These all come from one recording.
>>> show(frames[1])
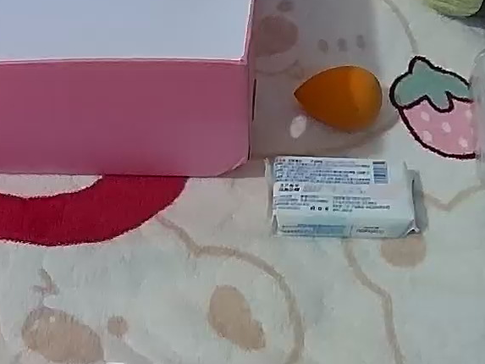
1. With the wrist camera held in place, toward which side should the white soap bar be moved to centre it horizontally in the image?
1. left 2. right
1.
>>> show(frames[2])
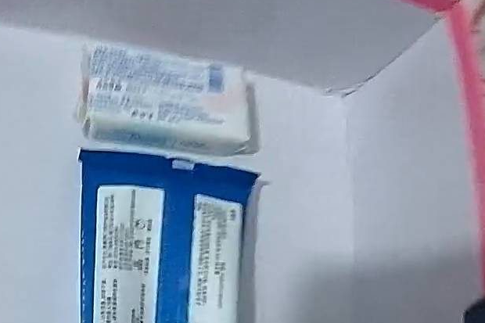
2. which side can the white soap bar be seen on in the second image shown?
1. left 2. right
1.
